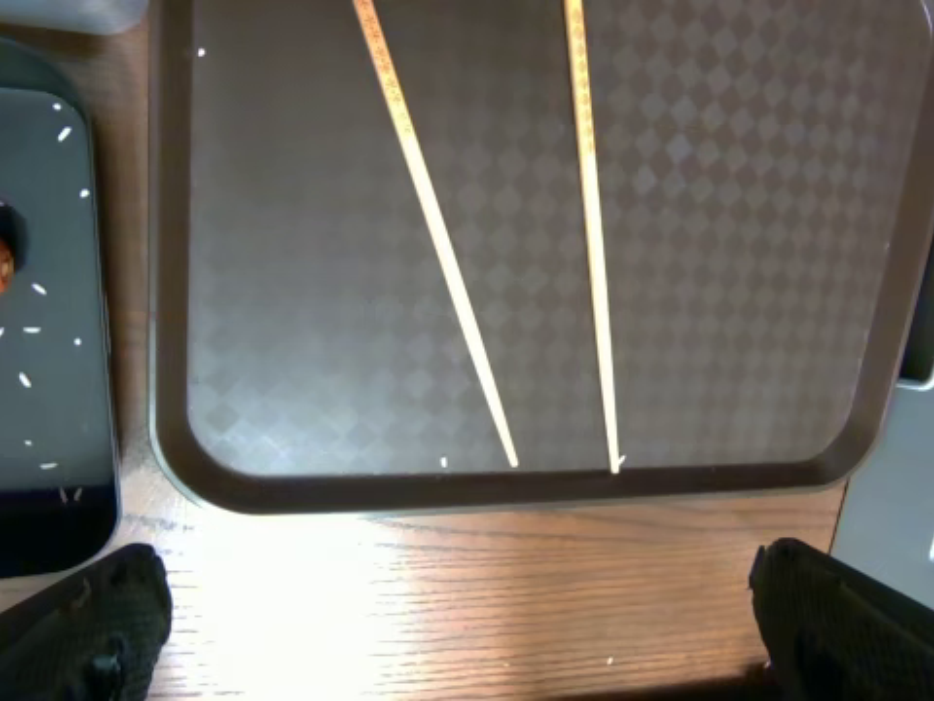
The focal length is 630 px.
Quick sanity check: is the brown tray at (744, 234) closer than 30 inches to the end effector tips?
yes
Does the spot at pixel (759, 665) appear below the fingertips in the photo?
yes
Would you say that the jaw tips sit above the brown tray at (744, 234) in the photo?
no
